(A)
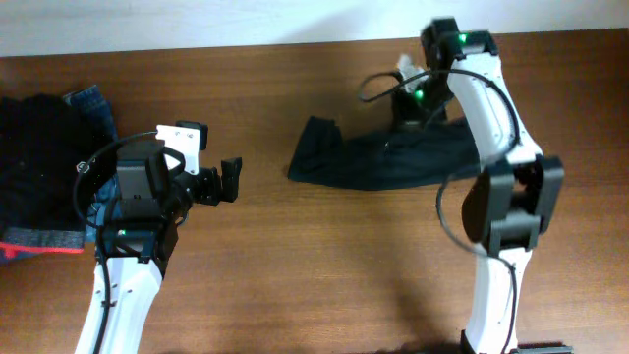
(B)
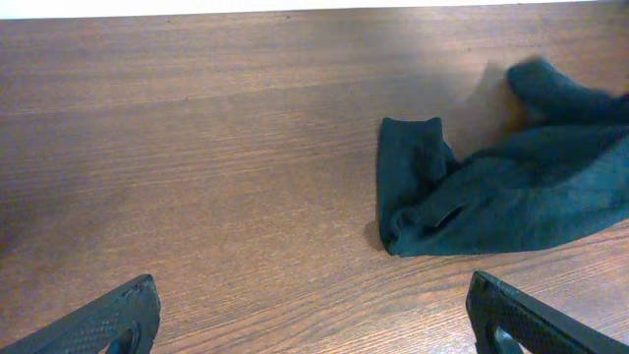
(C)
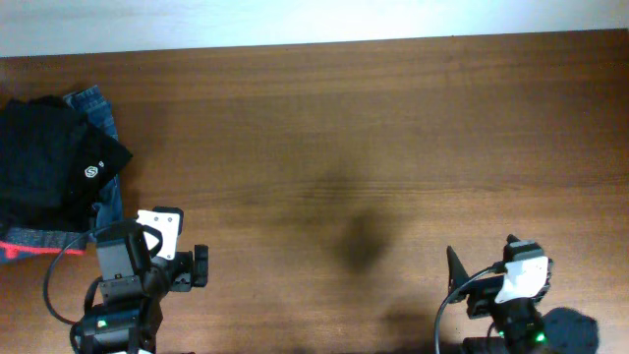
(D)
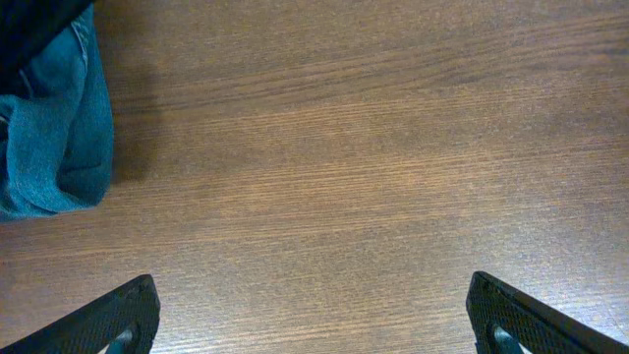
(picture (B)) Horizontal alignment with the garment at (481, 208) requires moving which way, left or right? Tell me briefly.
Should be right.
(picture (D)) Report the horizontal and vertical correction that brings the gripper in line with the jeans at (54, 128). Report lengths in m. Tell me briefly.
Correction is 0.163 m left and 0.013 m up.
